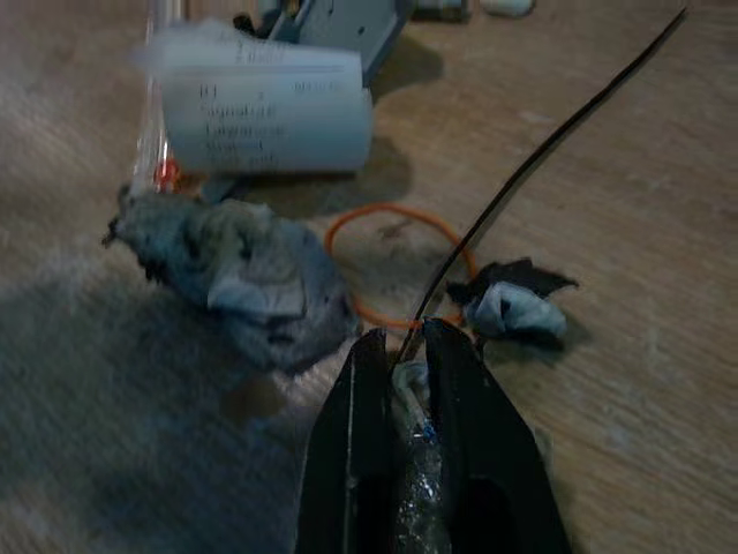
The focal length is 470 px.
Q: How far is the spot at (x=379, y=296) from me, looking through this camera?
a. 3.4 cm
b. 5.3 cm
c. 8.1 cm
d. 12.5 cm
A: d
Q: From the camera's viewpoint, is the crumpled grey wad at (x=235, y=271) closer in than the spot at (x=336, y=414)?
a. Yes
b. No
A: b
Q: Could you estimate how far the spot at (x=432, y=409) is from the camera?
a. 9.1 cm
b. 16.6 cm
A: a
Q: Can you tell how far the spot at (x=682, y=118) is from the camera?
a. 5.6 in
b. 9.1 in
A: a
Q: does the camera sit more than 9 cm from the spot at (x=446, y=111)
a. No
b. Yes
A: b
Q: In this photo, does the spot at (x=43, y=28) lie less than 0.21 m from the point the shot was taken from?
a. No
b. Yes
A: a
